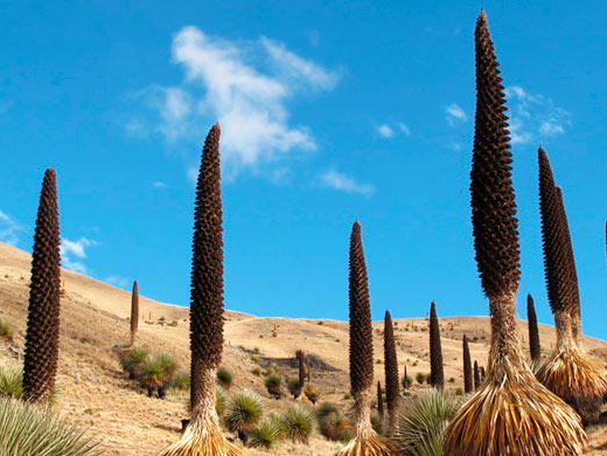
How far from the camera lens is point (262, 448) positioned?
26207mm

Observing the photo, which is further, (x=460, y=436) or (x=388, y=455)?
(x=388, y=455)

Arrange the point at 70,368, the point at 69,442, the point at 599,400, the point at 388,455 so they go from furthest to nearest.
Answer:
the point at 70,368 → the point at 599,400 → the point at 388,455 → the point at 69,442

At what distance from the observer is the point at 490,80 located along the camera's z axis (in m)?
11.3

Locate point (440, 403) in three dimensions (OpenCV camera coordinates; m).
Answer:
(2.82, 3.61, 14.14)

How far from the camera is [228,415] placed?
2704 centimetres

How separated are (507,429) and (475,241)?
2.84m

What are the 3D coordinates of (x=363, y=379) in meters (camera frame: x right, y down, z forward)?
(1.37, 3.44, 15.61)

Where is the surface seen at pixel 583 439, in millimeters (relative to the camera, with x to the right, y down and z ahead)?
(3911, 2950, 9668)

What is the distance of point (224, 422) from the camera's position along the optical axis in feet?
89.6

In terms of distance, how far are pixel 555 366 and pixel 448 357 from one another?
202 feet

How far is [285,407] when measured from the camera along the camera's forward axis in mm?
40205

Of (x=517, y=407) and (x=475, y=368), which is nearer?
(x=517, y=407)

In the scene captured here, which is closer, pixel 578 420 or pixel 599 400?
pixel 578 420

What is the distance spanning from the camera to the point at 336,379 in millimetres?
57444

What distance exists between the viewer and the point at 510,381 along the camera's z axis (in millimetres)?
9734

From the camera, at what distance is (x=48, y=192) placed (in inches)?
579

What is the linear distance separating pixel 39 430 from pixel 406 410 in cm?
910

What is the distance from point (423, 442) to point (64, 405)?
16.3 m

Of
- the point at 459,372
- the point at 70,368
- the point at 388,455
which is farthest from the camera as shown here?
the point at 459,372

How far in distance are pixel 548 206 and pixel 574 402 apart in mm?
6312

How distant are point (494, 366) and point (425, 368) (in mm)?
61216

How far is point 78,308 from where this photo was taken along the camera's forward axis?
163 feet
